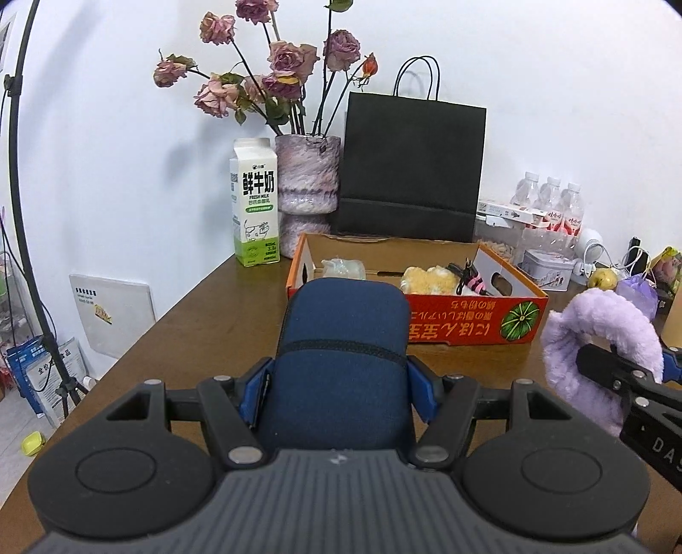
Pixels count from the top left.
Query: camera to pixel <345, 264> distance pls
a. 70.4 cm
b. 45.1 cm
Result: b.
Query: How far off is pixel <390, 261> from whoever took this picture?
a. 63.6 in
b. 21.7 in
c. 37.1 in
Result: b.
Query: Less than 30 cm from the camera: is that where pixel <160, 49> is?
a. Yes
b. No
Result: b.
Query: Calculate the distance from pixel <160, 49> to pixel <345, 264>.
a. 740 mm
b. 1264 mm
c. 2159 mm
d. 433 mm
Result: a.
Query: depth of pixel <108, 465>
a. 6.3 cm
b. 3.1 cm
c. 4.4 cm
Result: c.
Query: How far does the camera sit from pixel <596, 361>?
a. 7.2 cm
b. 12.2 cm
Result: b.
